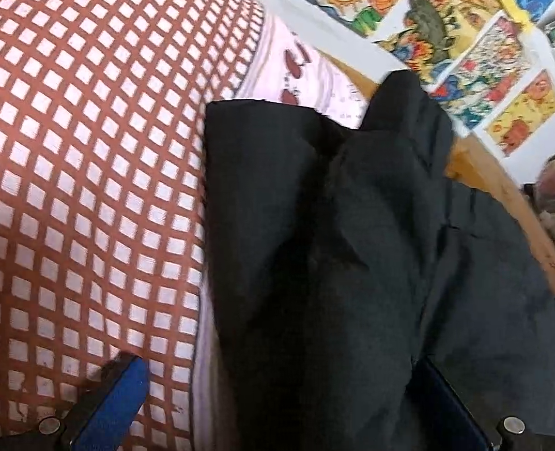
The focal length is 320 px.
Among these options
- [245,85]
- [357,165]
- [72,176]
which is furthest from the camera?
[245,85]

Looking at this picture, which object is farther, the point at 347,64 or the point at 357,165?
the point at 347,64

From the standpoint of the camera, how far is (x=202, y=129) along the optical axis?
121 millimetres

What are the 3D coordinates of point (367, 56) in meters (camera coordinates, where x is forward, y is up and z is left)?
(0.710, 0.439, -0.223)

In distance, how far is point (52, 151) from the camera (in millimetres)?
69

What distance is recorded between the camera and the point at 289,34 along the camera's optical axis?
0.653 ft

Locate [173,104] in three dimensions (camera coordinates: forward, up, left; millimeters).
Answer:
(110, 47, 39)

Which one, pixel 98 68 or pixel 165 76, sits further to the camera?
pixel 165 76

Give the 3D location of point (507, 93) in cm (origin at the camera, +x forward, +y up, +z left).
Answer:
(81.5, 48.3, -77.3)

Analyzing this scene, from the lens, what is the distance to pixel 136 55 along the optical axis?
97 millimetres

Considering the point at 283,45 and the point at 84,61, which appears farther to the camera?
the point at 283,45

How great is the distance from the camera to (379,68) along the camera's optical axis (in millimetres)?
740

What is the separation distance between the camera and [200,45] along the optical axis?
12.5cm

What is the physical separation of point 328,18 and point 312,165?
2.273 feet

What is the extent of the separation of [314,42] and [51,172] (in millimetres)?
747

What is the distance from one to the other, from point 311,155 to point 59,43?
10.2 centimetres

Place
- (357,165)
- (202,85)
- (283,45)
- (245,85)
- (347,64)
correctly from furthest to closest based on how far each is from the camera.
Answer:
(347,64) → (283,45) → (245,85) → (202,85) → (357,165)

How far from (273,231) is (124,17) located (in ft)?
0.342

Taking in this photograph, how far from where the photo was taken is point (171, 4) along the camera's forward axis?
11.5 centimetres

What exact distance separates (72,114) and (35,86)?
1.6 centimetres

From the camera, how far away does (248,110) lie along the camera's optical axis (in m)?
0.118

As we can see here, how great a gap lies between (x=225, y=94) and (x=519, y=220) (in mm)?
892

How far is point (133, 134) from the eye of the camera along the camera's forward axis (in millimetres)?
95
